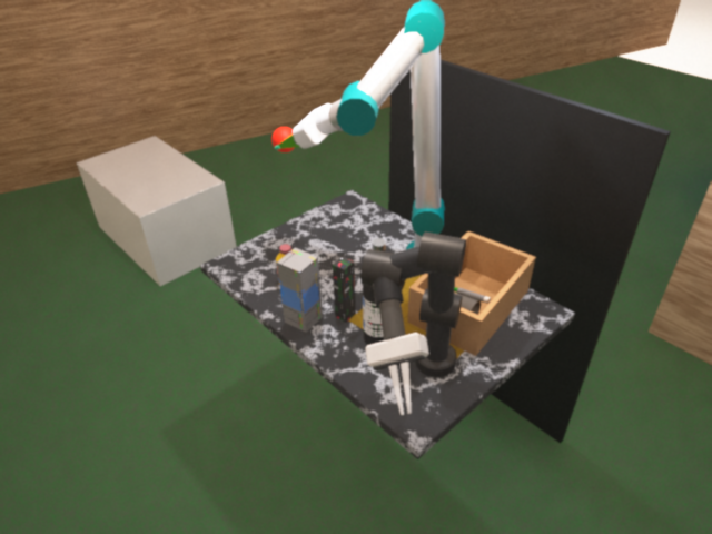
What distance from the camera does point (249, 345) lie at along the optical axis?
2.529 metres

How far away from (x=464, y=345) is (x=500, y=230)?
58.4 cm

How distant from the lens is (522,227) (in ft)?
5.882

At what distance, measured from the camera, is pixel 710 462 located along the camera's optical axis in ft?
6.698

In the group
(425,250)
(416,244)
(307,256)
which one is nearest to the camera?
(425,250)

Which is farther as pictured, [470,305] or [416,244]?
[416,244]

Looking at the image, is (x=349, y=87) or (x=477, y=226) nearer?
(x=349, y=87)

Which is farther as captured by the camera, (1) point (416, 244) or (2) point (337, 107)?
(1) point (416, 244)

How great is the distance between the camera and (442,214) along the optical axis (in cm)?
158.5

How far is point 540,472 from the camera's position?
79.69 inches

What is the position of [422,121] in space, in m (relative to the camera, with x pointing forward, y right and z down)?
(1.415, 0.163, -0.357)

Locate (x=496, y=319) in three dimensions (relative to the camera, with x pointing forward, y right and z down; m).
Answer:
(1.442, 0.353, 0.132)

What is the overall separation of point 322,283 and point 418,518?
0.882 m

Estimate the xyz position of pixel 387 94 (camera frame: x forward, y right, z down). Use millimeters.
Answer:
(1289, 71, -388)

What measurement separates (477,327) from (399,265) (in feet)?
1.094

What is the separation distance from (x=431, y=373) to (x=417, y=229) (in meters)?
0.431

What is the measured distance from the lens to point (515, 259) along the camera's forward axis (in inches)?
60.92

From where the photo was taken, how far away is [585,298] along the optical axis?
173.1cm

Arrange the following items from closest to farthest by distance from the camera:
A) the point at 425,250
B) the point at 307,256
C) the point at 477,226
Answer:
1. the point at 425,250
2. the point at 307,256
3. the point at 477,226

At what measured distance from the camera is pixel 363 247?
1769 millimetres

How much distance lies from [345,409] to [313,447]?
0.205 meters

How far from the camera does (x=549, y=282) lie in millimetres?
1810

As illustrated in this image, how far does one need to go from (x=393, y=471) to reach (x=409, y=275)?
45.12 inches
